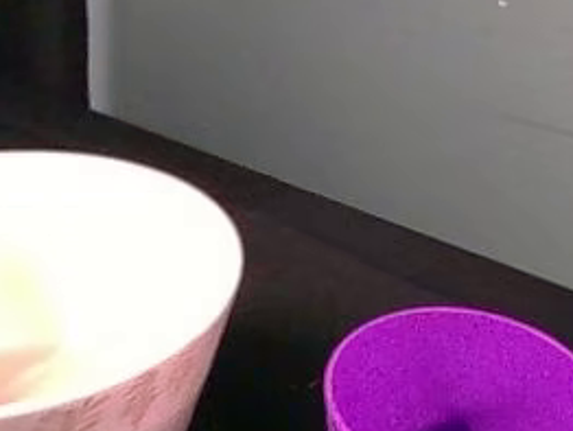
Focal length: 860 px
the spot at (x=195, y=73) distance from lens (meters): 0.872
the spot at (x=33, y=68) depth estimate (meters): 0.888
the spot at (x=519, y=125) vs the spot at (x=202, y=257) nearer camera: spot at (x=202, y=257)
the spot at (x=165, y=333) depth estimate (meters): 0.296
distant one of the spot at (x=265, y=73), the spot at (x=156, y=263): spot at (x=265, y=73)
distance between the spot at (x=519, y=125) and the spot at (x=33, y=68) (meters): 0.493
